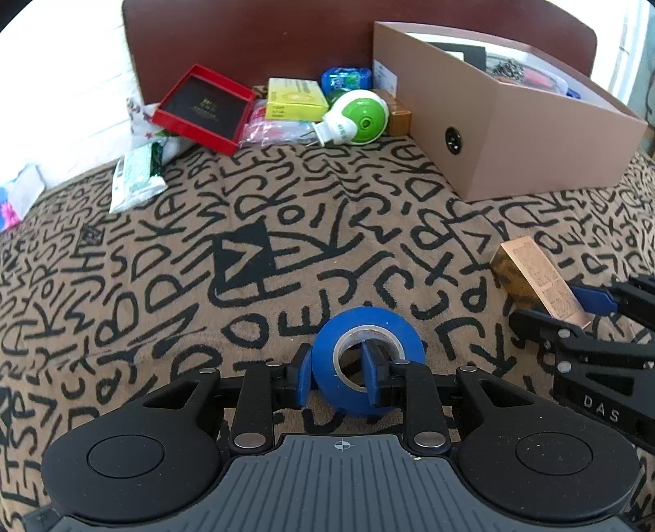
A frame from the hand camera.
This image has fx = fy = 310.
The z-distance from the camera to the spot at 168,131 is 10.3 inches.
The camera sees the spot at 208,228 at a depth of 9.0 inches.
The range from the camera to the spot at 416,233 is 8.9 inches.
